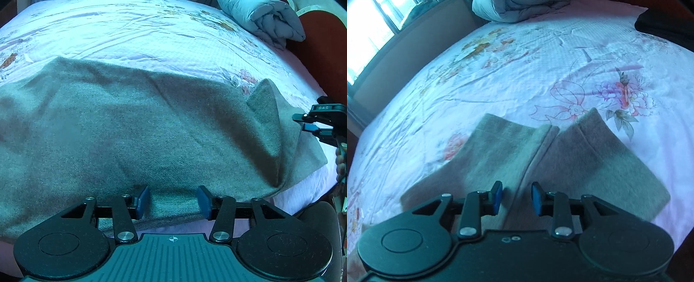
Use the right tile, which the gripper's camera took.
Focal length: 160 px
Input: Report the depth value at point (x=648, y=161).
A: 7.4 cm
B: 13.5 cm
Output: B
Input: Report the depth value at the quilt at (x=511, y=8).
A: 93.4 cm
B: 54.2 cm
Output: B
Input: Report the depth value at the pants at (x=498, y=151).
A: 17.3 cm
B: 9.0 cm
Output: A
